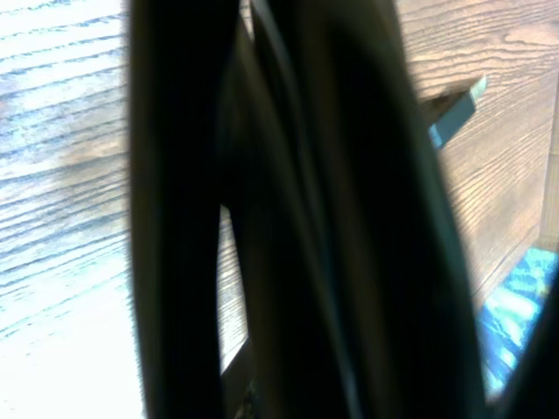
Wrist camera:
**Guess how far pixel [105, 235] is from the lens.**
Depth: 20.8 cm.

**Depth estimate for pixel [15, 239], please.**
Somewhere near 18.2 cm.

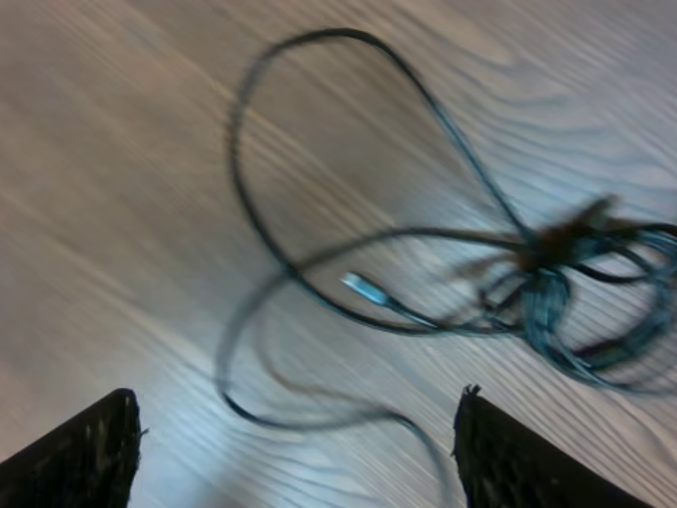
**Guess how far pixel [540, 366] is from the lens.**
Depth: 30.7 cm.

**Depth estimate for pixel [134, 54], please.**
Somewhere near 30.9 cm.

